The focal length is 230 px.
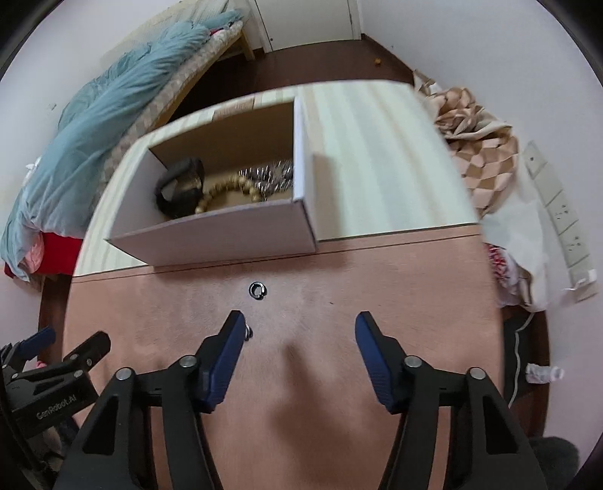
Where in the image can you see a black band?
(179,187)

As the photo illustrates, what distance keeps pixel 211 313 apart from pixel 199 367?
0.12m

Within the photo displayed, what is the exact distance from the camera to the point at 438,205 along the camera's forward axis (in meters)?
0.18

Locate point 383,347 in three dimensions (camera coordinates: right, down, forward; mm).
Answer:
(33, 36, 83)

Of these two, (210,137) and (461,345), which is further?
(210,137)

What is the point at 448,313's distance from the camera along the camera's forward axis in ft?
0.48

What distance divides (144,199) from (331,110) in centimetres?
25.1

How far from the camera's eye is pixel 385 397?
2.63 inches

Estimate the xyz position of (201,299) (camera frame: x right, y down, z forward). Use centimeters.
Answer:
(-8.8, 3.8, 19.0)

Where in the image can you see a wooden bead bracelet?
[230,189]

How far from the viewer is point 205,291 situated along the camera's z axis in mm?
192

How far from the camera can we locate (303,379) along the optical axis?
5.89 inches

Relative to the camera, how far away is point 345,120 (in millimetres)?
247

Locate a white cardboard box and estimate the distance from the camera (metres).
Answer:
(226, 236), 0.156 metres

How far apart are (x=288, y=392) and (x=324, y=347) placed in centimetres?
4.3

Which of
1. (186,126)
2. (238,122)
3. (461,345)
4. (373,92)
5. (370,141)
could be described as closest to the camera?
(461,345)

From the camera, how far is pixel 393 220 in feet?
0.60

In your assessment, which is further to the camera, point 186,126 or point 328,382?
point 186,126

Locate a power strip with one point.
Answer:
(558, 215)

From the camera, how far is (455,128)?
1.580 ft

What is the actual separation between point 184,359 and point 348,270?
0.13m
